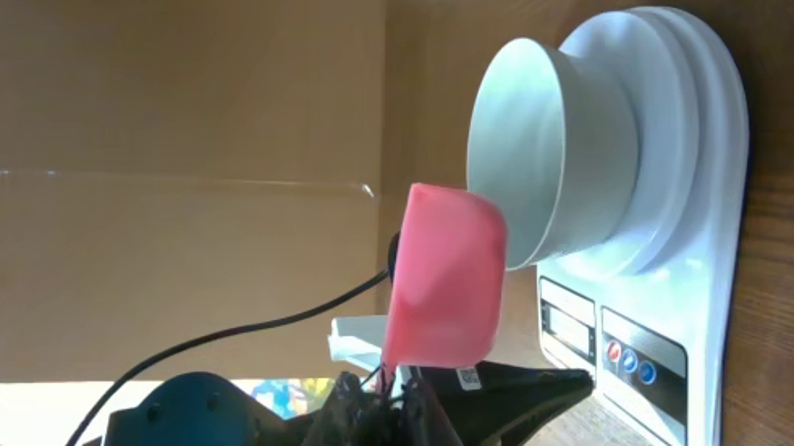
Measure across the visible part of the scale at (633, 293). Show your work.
True size: about 21.6 cm
Opposite edges: (623, 418), (663, 8)
Size in pixels = sqrt((663 - 623)^2 + (418 - 8)^2) = 412 px
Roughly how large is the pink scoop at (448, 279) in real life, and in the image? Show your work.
True size: about 3.6 cm
Opposite edges: (436, 365), (461, 191)
Size in pixels = sqrt((461 - 436)^2 + (365 - 191)^2) = 176 px
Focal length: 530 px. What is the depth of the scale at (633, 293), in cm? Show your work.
Distance from the camera = focal length * true size / size in pixels = 530 * 21.6 / 412 = 27.8 cm
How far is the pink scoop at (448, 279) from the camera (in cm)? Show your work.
Distance from the camera = focal length * true size / size in pixels = 530 * 3.6 / 176 = 10.8 cm
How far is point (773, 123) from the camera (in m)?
0.219
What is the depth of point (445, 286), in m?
0.103
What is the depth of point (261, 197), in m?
1.048
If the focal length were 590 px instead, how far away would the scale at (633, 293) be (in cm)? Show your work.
Distance from the camera = focal length * true size / size in pixels = 590 * 21.6 / 412 = 30.9 cm
